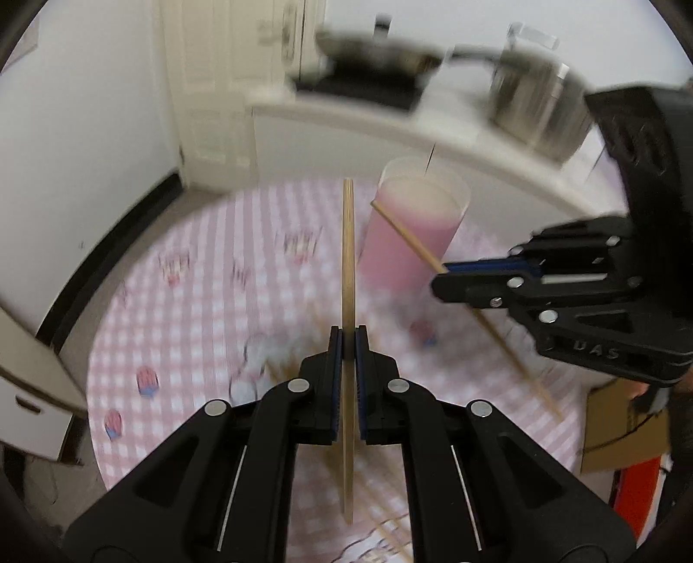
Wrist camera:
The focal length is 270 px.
(1) Tell me how far it is between the surface at (260, 92) and the surface at (129, 323).
Options: 30.4 centimeters | 52.5 centimeters
Solution: 52.5 centimeters
(2) Find out if the surface at (129, 323) is farther than 40 centimeters from the camera
Options: No | Yes
Solution: No
(3) Where along the depth axis is the surface at (325, 472), counting from the camera?
Options: 7.9 centimeters | 3.9 centimeters | 16.2 centimeters
Solution: 16.2 centimeters
